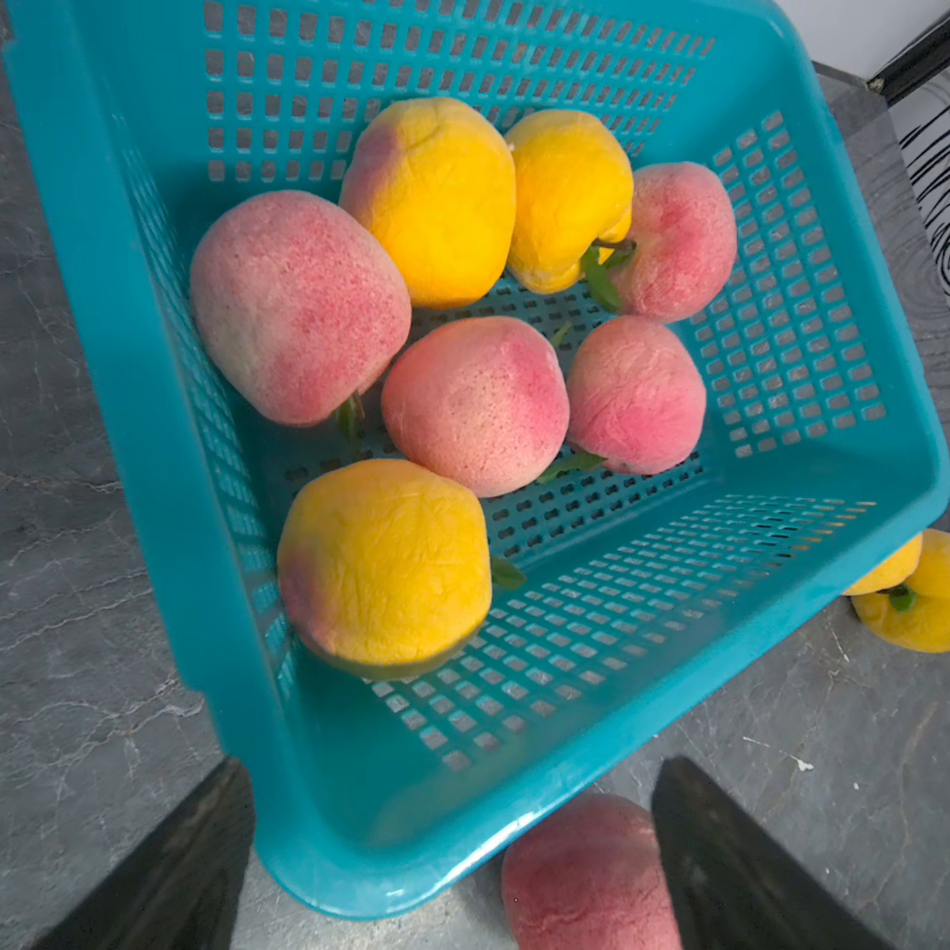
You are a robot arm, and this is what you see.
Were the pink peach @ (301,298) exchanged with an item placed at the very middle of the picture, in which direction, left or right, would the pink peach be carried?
right
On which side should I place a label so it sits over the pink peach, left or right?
left
